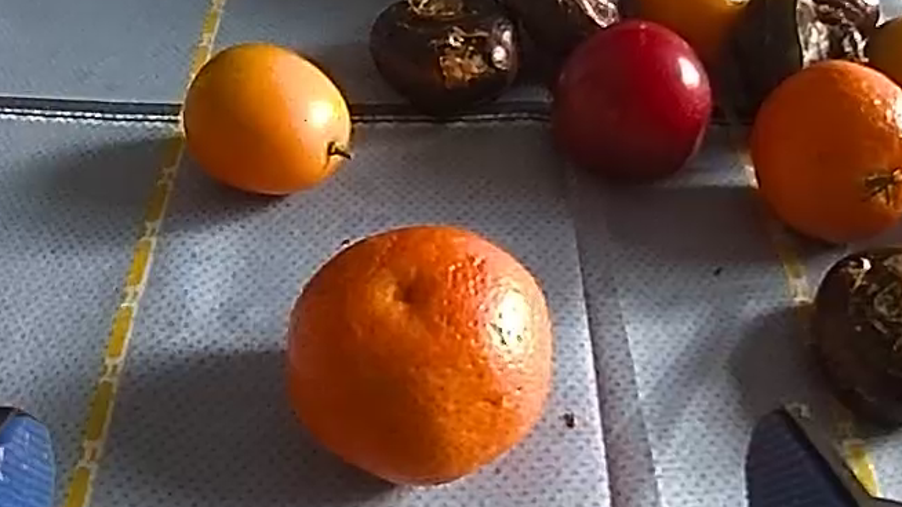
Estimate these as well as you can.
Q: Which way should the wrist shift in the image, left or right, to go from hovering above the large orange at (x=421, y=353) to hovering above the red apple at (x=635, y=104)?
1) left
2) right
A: 2
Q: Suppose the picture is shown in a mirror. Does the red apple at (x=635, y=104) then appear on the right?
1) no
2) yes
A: 1
